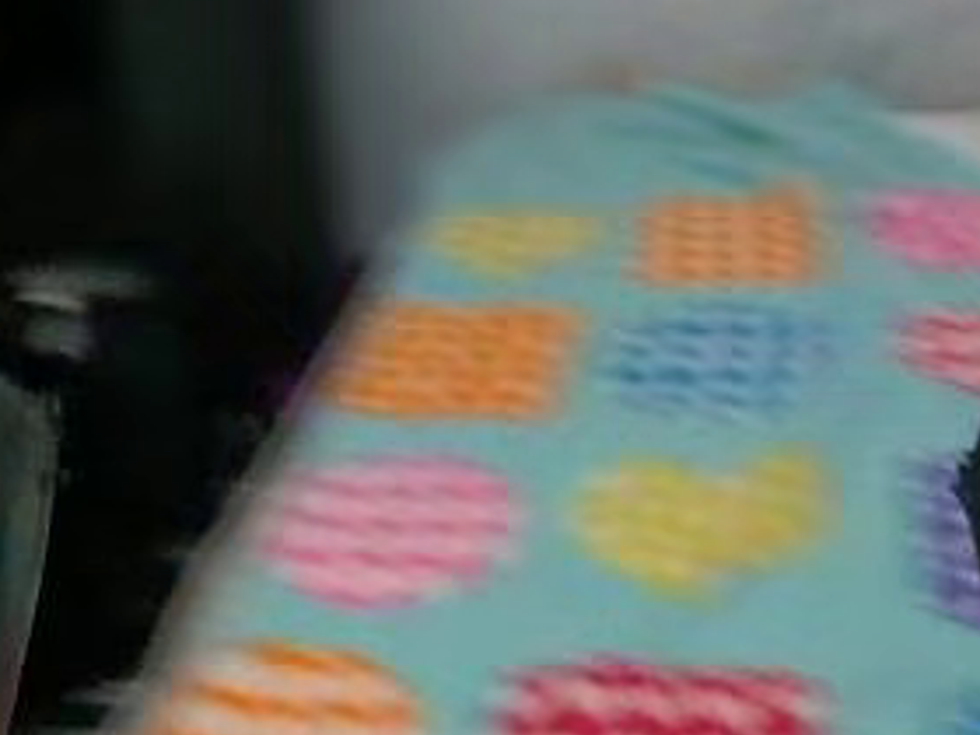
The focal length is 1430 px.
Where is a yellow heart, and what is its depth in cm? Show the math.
Pixel: (680, 526)
Endpoints: (579, 534), (827, 517)
Span in the image = sqrt((827 - 579)**2 + (534 - 517)**2) = 249 px
Physical span ~ 11.6 cm
Depth = focal length * physical span / span in the image = 1430 * 11.6 / 249 = 66.6 cm
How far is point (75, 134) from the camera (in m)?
0.925
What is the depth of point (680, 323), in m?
0.850
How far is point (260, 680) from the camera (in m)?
0.609
